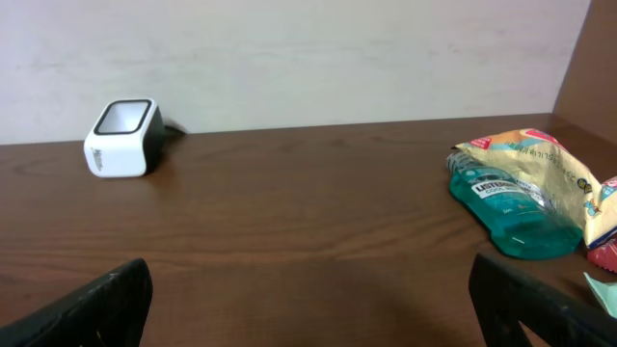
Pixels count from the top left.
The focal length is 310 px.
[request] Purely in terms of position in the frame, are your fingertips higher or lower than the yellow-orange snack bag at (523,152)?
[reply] lower
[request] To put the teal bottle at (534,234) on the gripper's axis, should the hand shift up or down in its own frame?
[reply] down
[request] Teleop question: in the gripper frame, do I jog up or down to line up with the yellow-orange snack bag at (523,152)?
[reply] down
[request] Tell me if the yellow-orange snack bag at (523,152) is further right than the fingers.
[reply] yes
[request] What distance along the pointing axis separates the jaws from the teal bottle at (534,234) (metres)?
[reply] ~0.179 metres
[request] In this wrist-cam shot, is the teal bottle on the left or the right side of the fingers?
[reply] right
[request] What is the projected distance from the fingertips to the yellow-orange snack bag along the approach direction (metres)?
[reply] ~0.276 metres
